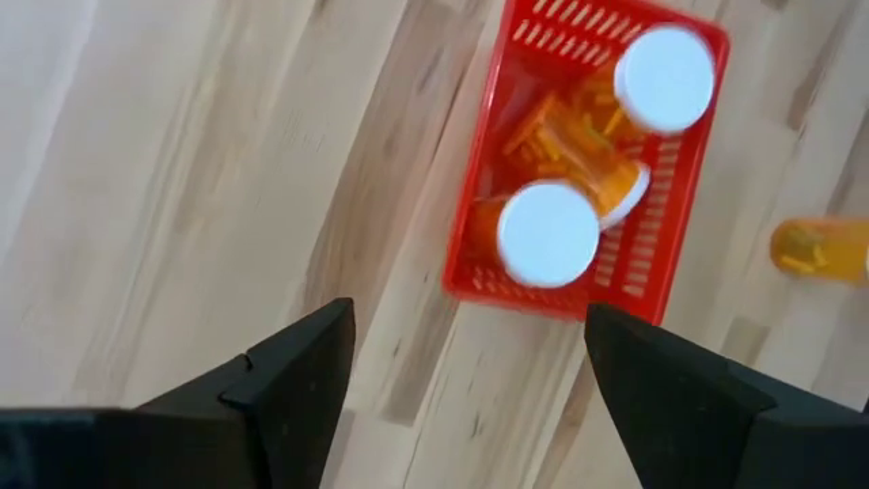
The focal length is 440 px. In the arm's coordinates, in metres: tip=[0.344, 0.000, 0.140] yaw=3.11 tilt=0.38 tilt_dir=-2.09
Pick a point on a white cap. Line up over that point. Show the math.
White cap: pixel (547, 223)
Spot straight below the gripper: (410, 278)
Gap right in the image ≈ 0.051 m
Gap up in the image ≈ 0.029 m
Image right, in the arm's axes = (cos(yaw), sin(yaw)) = (cos(3.11), sin(3.11)) = (-1.000, 0.032)
Image up, in the arm's axes = (-sin(yaw), cos(yaw)) = (-0.032, -1.000)
Move = gap right * image right + gap up * image up = 0.051 * (-1.000, 0.032) + 0.029 * (-0.032, -1.000) = (-0.052, -0.027) m
New position = tip + move = (0.344, 0.000) + (-0.052, -0.027) = (0.292, -0.027) m
Length of the move = sqrt((-0.052)^2 + (-0.027)^2) = 0.059 m
Lined up before the move (within 0.02 m)? 0.059 >= 0.02, so no
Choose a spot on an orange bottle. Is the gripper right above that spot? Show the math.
Orange bottle: pixel (819, 246)
Spot straight below the gripper: (410, 278)
Gap right in the image ≈ 0.251 m
Gap up in the image ≈ 0.017 m
Image right, in the arm's axes = (cos(yaw), sin(yaw)) = (cos(3.11), sin(3.11)) = (-1.000, 0.032)
Image up, in the arm's axes = (-sin(yaw), cos(yaw)) = (-0.032, -1.000)
Move = gap right * image right + gap up * image up = 0.251 * (-1.000, 0.032) + 0.017 * (-0.032, -1.000) = (-0.252, -0.009) m
New position = tip + move = (0.344, 0.000) + (-0.252, -0.009) = (0.092, -0.009) m
Length of the move = sqrt((-0.252)^2 + (-0.009)^2) = 0.252 m
Lined up (within 0.02 m)? 0.252 >= 0.02, so no
